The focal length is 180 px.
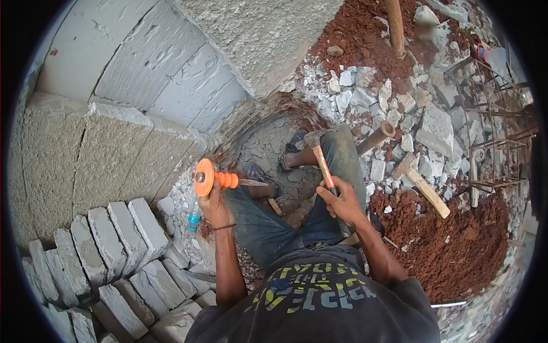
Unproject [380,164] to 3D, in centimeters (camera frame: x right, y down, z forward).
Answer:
(35.0, -4.1, 51.4)

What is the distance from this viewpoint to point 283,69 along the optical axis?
1.860ft

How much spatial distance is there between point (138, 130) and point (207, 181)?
0.254 metres

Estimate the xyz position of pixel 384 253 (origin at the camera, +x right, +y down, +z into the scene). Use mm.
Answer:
(249, 178, 318)

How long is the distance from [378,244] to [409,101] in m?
0.467

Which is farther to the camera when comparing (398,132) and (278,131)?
(278,131)

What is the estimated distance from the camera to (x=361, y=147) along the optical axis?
0.481 m

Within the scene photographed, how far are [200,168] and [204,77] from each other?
320mm

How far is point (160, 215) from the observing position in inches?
27.61

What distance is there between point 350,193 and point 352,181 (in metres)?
0.119

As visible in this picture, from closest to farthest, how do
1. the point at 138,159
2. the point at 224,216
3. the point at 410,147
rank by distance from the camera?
the point at 224,216 < the point at 138,159 < the point at 410,147

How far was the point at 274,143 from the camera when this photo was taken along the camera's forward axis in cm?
98.5

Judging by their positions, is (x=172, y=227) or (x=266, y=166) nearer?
(x=172, y=227)

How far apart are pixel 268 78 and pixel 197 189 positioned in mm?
459

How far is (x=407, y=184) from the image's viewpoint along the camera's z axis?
0.469m

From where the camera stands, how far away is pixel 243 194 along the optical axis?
1.902ft

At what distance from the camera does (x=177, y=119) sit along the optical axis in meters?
0.519

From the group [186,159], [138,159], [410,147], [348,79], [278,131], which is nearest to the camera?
[138,159]

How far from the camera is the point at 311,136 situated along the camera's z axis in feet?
1.408

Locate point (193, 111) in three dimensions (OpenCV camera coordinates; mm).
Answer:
(-295, -232, 544)

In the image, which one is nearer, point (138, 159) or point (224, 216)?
point (224, 216)

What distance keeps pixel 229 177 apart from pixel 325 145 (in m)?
0.328

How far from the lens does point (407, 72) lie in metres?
0.394
